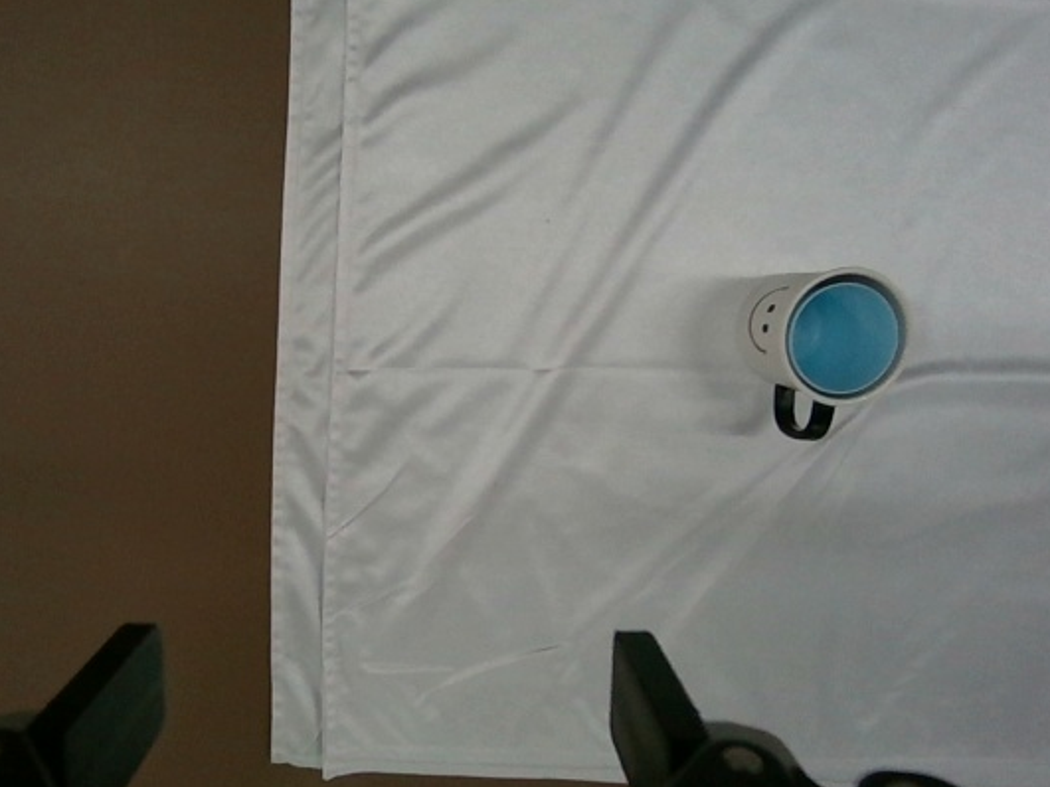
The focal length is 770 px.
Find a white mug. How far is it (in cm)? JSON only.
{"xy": [819, 333], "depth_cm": 54.2}
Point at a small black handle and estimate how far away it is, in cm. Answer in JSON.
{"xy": [815, 428], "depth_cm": 55.1}
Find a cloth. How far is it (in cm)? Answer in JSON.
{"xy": [578, 119], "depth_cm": 58.1}
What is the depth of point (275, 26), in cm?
56.6
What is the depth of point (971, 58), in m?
0.585
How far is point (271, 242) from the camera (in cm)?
58.6
